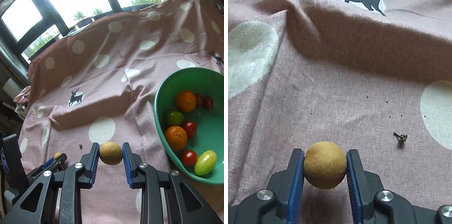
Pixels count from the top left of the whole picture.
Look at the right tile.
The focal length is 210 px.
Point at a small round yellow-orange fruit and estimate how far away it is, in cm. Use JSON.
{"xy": [325, 170], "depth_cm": 10.2}
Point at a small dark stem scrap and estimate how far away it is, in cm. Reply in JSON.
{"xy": [400, 136], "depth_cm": 14.9}
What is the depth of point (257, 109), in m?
0.12
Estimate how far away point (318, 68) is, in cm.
17.1
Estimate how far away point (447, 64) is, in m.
0.18
